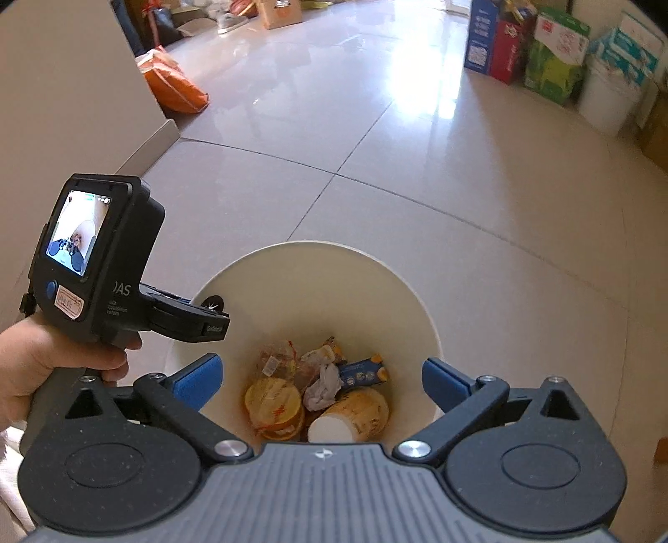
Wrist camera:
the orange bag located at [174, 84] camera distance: 28 in.
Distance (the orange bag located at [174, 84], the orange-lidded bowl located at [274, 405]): 36 in.
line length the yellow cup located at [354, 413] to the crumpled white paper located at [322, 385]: 2 in.
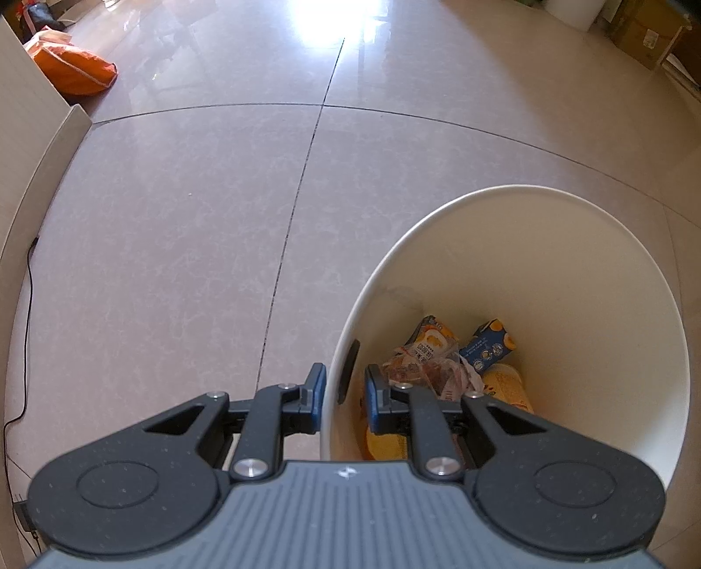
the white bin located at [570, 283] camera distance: 8 in.
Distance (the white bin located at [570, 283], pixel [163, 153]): 22 in.
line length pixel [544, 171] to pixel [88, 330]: 29 in.
